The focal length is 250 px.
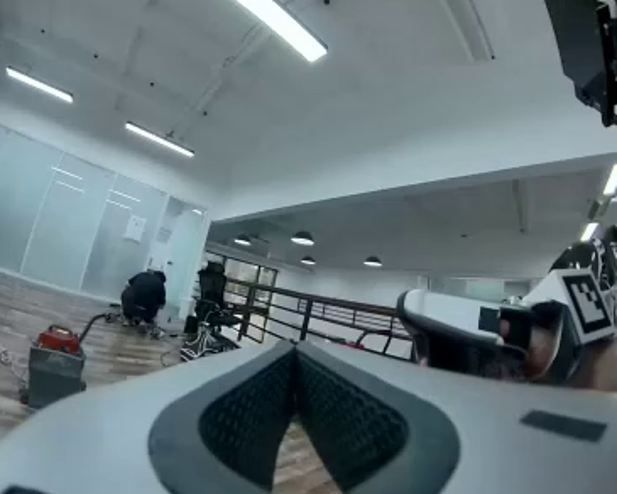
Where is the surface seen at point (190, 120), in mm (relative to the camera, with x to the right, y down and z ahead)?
(-2374, -2485, 4393)

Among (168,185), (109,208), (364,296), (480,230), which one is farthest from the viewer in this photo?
(364,296)

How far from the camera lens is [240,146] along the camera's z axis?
5162 mm

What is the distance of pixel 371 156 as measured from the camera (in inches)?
111.38

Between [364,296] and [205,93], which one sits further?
[364,296]

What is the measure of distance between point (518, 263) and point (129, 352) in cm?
882.8

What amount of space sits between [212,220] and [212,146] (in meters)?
1.727

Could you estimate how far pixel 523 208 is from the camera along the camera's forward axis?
487.0 centimetres

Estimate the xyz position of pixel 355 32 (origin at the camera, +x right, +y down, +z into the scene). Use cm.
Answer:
(57.6, -242.8, 229.9)

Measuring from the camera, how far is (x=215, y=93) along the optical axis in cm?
365.1

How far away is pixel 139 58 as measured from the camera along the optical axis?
9.480 feet

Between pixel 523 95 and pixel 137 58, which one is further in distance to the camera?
pixel 137 58

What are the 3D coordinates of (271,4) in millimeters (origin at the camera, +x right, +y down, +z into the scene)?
(-257, -1753, 1350)

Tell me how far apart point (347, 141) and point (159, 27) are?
307.1cm

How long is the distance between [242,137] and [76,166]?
133.56 inches

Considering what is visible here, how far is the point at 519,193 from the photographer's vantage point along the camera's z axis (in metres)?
4.230

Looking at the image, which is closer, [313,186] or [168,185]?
[313,186]

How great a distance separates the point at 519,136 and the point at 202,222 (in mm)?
5734

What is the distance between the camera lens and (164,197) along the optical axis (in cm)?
490.1

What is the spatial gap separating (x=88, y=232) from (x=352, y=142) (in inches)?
193.39

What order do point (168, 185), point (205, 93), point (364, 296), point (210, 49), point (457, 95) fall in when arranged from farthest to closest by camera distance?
point (364, 296), point (168, 185), point (205, 93), point (210, 49), point (457, 95)

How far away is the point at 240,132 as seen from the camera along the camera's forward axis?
15.407ft

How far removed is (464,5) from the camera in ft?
5.080
